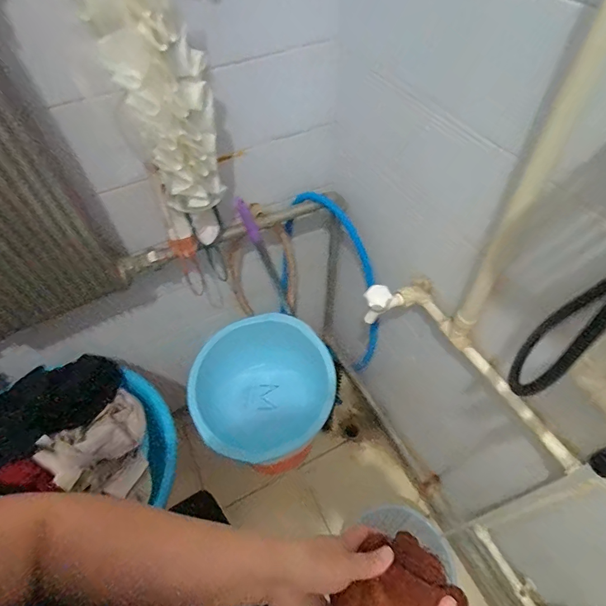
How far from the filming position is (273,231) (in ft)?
3.032

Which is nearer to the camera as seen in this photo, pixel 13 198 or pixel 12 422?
pixel 13 198

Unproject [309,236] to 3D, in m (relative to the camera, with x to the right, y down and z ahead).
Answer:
(0.018, -0.169, 0.975)

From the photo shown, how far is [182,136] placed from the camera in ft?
1.930

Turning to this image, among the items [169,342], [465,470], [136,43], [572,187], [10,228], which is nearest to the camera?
[572,187]

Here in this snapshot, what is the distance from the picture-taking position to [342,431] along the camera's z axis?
1.309 m

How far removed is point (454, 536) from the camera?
1.019 m

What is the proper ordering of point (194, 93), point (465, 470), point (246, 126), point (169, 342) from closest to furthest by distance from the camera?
point (194, 93) < point (246, 126) < point (465, 470) < point (169, 342)

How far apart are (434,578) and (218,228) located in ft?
2.092

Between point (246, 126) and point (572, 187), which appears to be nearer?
point (572, 187)

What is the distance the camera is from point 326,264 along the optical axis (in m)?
1.052

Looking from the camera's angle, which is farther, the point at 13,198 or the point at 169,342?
the point at 169,342

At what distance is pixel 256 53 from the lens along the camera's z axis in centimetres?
64.1

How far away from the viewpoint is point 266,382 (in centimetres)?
105.9

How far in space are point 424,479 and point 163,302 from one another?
2.739 ft

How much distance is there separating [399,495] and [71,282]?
107.2 centimetres

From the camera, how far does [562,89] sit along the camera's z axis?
0.349 metres

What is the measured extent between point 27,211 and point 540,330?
2.516ft

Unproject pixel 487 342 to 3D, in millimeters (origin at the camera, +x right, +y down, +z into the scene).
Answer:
(299, 65, 626)

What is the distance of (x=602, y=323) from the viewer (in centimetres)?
33.1

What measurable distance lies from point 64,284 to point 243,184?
40.6cm

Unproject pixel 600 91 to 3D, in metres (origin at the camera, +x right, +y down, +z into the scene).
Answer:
(0.259, -0.184, 0.335)

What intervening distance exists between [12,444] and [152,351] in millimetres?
348
